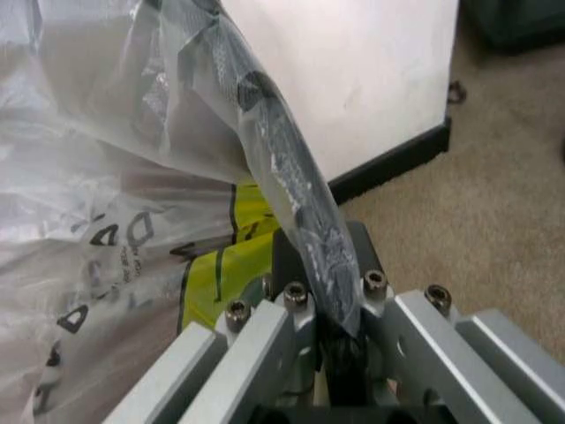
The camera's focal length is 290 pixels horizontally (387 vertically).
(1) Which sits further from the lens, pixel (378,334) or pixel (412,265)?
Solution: I'd go with pixel (412,265).
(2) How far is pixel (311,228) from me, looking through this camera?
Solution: Roughly 0.099 metres.
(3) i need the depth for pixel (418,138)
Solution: About 0.514 metres.
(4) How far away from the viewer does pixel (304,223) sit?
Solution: Roughly 0.100 metres.
